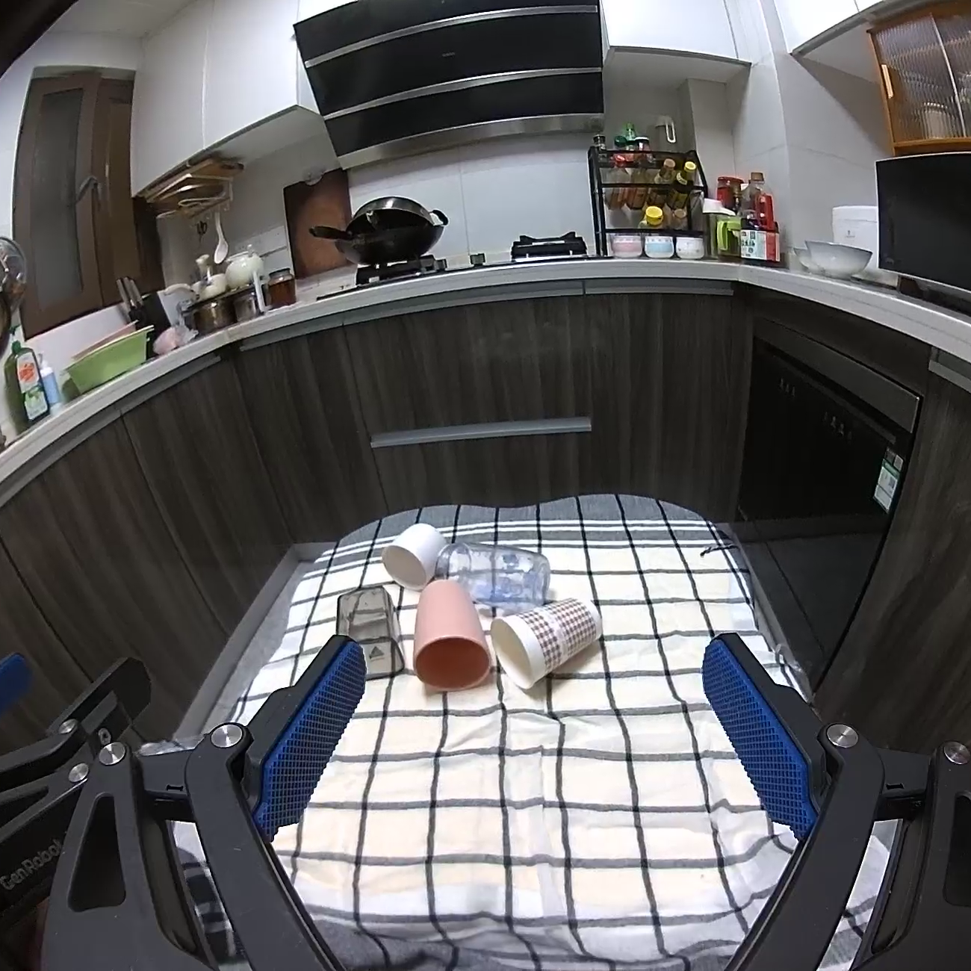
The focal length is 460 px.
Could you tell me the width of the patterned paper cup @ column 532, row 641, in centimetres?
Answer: approx. 5.9 centimetres
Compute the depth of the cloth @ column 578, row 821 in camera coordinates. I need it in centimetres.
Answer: approx. 30.4 centimetres
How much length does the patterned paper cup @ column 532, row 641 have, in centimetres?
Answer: approx. 10.3 centimetres
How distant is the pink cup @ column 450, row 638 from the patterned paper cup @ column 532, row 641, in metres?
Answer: approx. 0.075 metres
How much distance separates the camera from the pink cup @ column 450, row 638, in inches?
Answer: approx. 15.8 inches
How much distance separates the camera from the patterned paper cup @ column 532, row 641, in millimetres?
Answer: approx. 401 millimetres
